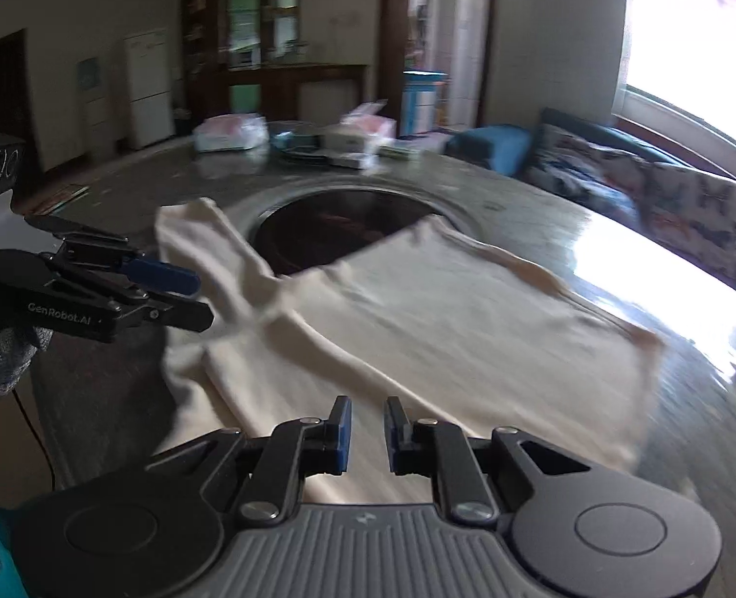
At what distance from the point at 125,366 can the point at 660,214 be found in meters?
2.00

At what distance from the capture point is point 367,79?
7.433 ft

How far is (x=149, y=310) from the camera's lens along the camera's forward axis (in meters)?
0.19

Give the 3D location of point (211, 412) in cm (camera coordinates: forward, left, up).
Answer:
(18.6, 9.0, -6.4)

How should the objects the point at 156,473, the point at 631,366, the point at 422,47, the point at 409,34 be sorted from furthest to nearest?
1. the point at 422,47
2. the point at 409,34
3. the point at 631,366
4. the point at 156,473

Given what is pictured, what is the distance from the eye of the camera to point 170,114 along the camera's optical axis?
312.7cm

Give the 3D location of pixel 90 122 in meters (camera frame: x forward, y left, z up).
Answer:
(2.658, 2.945, 1.947)

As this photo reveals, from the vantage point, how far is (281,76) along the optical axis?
2129mm

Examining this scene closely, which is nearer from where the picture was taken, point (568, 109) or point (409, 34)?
point (568, 109)

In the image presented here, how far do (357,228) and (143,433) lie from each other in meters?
0.29

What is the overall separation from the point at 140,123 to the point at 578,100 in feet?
12.46

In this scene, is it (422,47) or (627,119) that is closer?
(627,119)

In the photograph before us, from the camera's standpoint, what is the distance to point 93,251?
0.20m

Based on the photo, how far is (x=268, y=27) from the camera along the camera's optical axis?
2.51m

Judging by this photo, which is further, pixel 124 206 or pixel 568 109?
pixel 568 109

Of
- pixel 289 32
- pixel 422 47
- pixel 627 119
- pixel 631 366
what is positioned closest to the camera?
pixel 631 366

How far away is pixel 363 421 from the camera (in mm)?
198

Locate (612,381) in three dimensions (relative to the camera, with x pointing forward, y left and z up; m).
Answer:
(0.223, -0.185, -0.060)

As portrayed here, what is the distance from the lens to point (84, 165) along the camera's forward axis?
2.94 m

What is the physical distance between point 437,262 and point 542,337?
0.12 meters

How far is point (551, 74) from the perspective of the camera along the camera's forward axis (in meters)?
1.55

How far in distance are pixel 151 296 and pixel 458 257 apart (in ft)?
0.90

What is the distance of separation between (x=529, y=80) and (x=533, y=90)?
0.07m
